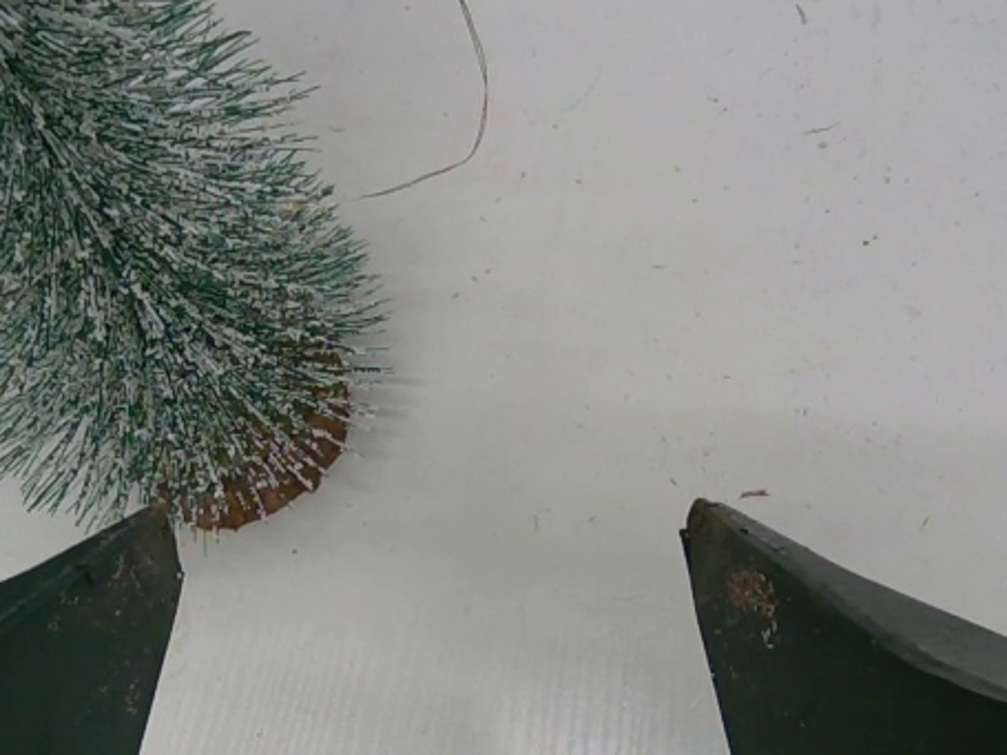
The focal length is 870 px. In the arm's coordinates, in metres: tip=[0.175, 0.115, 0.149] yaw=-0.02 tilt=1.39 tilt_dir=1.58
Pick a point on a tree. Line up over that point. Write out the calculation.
Tree: pixel (63, 180)
Spot straight below the gripper: (531, 692)
Offset right in the picture: about -0.079 m
Offset up in the picture: about 0.079 m
Picture right, in the arm's axes = (cos(yaw), sin(yaw)) = (cos(-0.02), sin(-0.02)) = (1.000, -0.020)
Picture up, in the arm's axes = (-sin(yaw), cos(yaw)) = (0.020, 1.000)
Move = offset right * picture right + offset up * picture up = -0.079 * (1.000, -0.020) + 0.079 * (0.020, 1.000) = (-0.077, 0.081) m
Target = tip + move = (0.175, 0.115) + (-0.077, 0.081) = (0.098, 0.196) m
Distance to move = sqrt((-0.077)^2 + 0.081^2) = 0.112 m
Already lined up (within 0.02 m)? 0.112 >= 0.02, so no
